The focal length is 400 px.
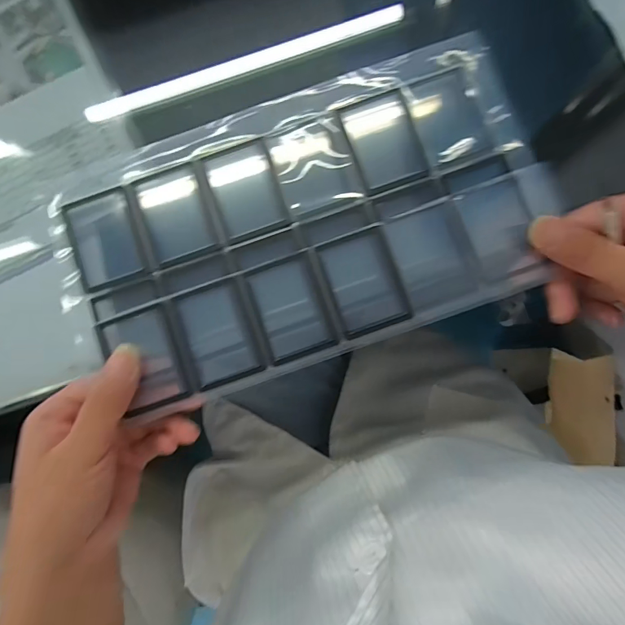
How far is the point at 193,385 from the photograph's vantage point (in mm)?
238

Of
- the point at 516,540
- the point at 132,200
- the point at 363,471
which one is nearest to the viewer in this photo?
the point at 516,540

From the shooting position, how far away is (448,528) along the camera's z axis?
0.205m

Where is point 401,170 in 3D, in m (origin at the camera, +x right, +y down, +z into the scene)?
(0.056, -0.090, 0.251)

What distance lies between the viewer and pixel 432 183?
9.81 inches

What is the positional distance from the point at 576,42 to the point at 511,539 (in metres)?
0.322

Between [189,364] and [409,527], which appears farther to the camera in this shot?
[189,364]

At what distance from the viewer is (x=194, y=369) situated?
9.39 inches

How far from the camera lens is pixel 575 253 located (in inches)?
8.86

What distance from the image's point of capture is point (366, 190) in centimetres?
25.0

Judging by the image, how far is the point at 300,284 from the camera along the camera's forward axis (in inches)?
9.55

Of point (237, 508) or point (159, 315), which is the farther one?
point (237, 508)

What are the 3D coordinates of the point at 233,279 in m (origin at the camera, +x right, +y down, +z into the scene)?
(-0.049, -0.020, 0.244)

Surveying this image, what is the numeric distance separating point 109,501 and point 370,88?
300mm

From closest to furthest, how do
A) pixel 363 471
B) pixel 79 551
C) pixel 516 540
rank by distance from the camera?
pixel 516 540 → pixel 79 551 → pixel 363 471

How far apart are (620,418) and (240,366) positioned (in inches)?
31.10

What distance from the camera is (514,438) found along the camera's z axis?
1.139 feet

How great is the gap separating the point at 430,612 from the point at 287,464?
194 millimetres

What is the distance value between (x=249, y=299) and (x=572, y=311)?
0.193 m

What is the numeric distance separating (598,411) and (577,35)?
2.345 feet

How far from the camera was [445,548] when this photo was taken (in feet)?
0.651

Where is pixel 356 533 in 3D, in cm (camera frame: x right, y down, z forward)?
(2.5, 12.7, 22.6)

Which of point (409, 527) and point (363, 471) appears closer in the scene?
point (409, 527)
